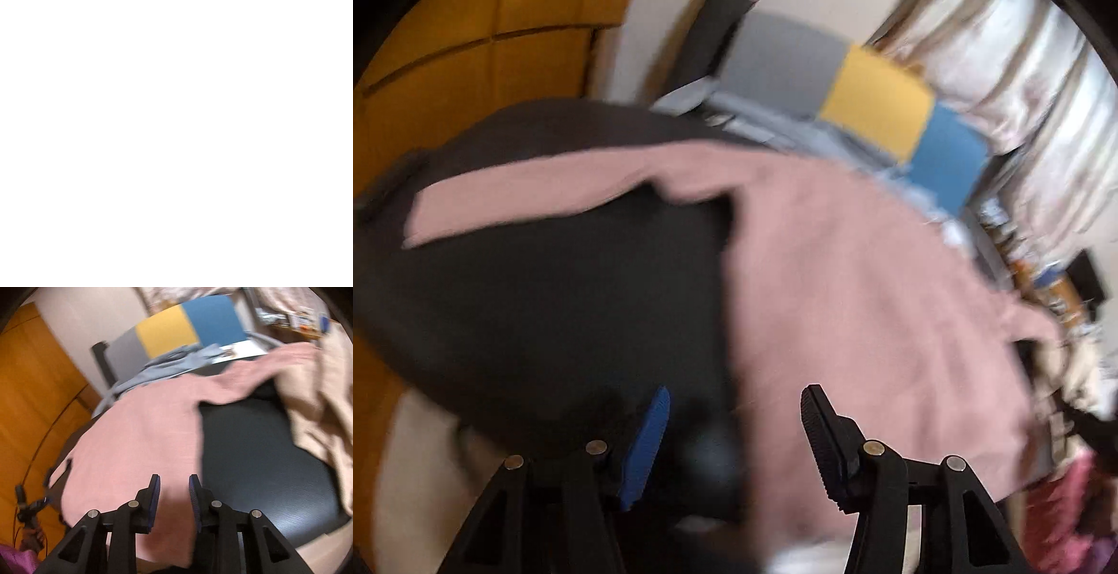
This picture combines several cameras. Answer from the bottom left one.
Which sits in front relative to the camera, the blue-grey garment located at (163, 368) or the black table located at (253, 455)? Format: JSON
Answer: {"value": "black table"}
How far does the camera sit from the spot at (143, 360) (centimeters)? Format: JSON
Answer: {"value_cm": 92.1}
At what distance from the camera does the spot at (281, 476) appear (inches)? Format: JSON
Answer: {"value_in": 5.7}
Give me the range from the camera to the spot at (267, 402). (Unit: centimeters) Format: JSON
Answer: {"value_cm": 23.1}
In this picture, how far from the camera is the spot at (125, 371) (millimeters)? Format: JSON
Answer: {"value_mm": 1005}
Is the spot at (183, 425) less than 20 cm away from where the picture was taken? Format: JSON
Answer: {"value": false}
